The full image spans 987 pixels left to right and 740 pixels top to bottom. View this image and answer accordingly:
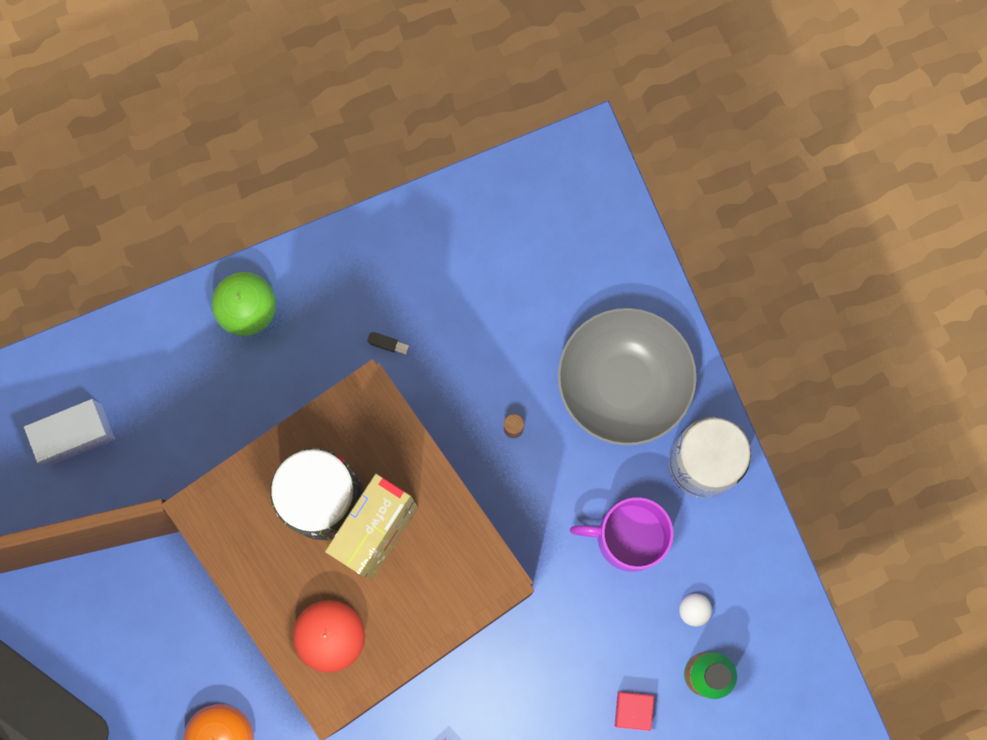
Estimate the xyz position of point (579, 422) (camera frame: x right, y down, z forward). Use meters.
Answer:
(0.105, 0.064, 2.234)

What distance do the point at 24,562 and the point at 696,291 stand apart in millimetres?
1430

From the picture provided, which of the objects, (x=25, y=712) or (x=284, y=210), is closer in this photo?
(x=25, y=712)

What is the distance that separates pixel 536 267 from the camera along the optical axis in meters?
2.31

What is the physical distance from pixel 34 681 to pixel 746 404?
4.680ft

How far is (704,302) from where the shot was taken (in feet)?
10.57

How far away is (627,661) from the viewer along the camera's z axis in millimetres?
2243

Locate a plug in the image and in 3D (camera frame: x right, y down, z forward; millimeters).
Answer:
(386,343), at (-133, -33, 2289)

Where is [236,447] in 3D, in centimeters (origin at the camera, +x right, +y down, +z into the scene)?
(-32.1, 9.7, 228.3)

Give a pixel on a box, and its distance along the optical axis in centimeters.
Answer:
(373, 527), 180.9 centimeters

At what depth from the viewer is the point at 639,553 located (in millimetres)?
2258

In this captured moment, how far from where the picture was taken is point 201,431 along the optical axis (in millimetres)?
2286

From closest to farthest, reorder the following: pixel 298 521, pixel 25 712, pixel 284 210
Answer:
pixel 298 521 < pixel 25 712 < pixel 284 210

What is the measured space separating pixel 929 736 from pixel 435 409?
1.29 metres

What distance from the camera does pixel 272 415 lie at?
2288 mm

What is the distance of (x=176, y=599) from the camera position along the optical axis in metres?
2.26

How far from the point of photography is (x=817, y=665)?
2.24 m

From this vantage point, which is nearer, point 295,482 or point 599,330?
point 295,482

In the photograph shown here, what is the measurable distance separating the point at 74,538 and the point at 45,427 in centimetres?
22.1
